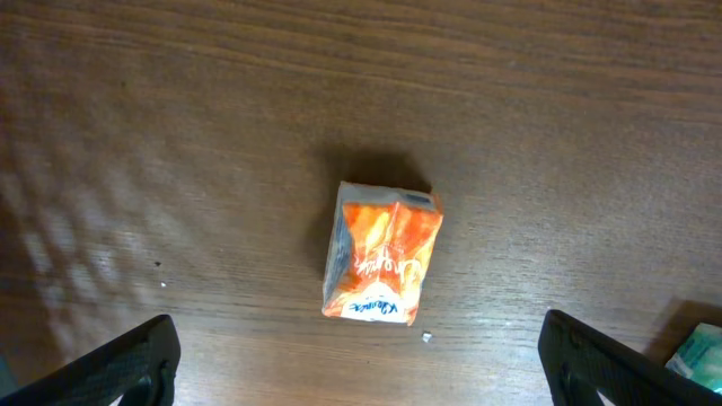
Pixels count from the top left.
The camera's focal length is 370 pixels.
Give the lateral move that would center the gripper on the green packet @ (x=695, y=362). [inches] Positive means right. 8
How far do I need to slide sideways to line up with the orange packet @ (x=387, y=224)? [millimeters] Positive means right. 13
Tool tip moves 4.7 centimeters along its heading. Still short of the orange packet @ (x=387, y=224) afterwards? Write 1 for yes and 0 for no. 1
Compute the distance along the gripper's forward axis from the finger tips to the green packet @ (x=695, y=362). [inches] 4
